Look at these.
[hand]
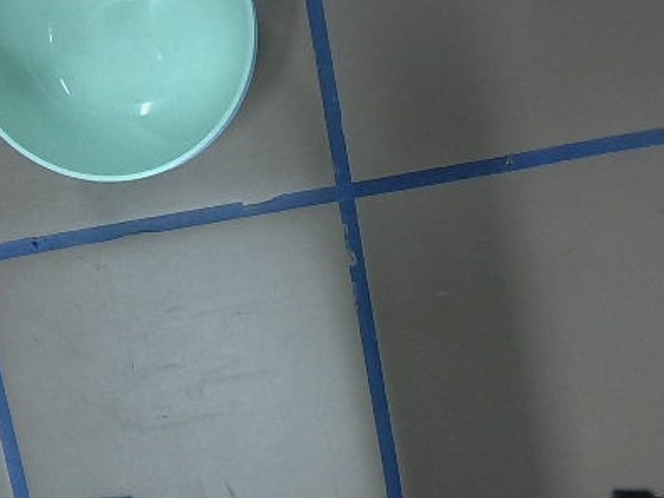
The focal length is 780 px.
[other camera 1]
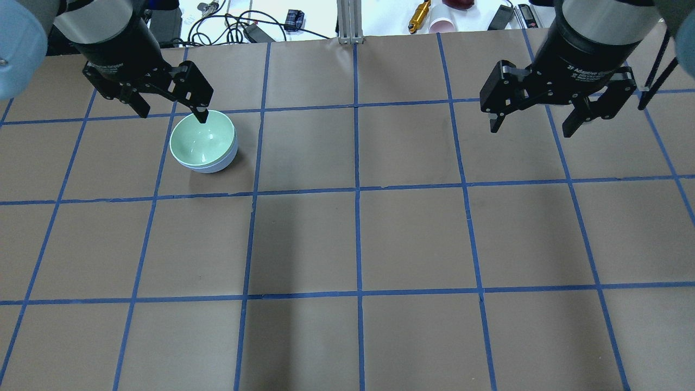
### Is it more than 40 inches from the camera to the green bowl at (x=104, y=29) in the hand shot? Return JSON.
{"result": false}

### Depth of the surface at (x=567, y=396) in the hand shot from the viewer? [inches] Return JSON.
{"result_in": 19.9}

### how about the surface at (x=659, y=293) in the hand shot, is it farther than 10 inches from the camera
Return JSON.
{"result": true}

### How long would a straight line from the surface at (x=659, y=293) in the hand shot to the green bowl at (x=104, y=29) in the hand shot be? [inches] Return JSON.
{"result_in": 14.8}

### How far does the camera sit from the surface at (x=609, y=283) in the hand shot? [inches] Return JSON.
{"result_in": 19.5}

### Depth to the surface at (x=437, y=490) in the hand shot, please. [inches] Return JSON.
{"result_in": 20.2}

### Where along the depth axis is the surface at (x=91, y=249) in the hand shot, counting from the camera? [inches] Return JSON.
{"result_in": 19.0}

